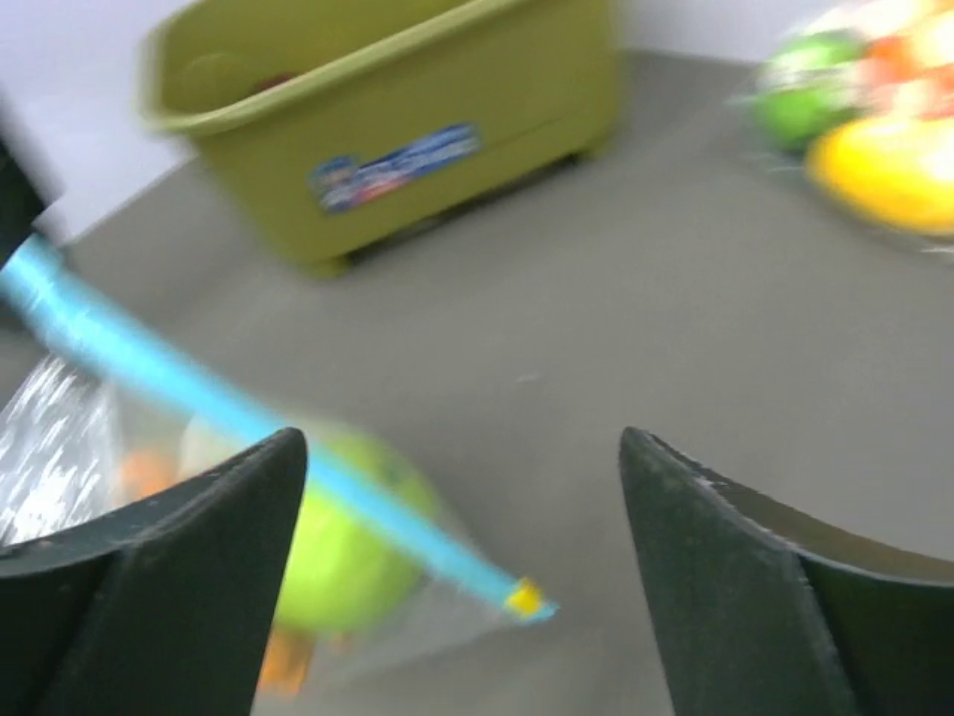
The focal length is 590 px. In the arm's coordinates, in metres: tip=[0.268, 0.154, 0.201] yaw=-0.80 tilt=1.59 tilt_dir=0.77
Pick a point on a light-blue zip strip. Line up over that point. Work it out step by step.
Light-blue zip strip: pixel (70, 316)
Going straight down, the gripper lands at: (557, 648)
Error right in the image ≈ -0.110 m
Error up in the image ≈ 0.037 m
Image right, in the arm's axes = (cos(yaw), sin(yaw)) = (cos(-0.80), sin(-0.80)) = (0.697, -0.717)
Image up, in the arm's axes = (-sin(yaw), cos(yaw)) = (0.717, 0.697)
Move = error right × image right + error up × image up = -0.110 × (0.697, -0.717) + 0.037 × (0.717, 0.697) = (-0.050, 0.105) m
Goal = tip + move = (0.268, 0.154) + (-0.050, 0.105) = (0.218, 0.259) m
Length of the move = √((-0.050)² + 0.105²) = 0.116 m
Lined up before moving (within 0.02 m)? 0.116 ≥ 0.02, so no
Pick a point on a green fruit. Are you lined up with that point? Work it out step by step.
Green fruit: pixel (807, 82)
Going straight down, the gripper lands at: (557, 648)
Error right in the image ≈ 0.213 m
Error up in the image ≈ 0.323 m
Image right, in the arm's axes = (cos(yaw), sin(yaw)) = (cos(-0.80), sin(-0.80)) = (0.697, -0.717)
Image up, in the arm's axes = (-sin(yaw), cos(yaw)) = (0.717, 0.697)
Move = error right × image right + error up × image up = 0.213 × (0.697, -0.717) + 0.323 × (0.717, 0.697) = (0.380, 0.072) m
Goal = tip + move = (0.268, 0.154) + (0.380, 0.072) = (0.648, 0.226) m
Length of the move = √(0.380² + 0.072²) = 0.387 m
Lined up (within 0.02 m)? 0.387 ≥ 0.02, so no
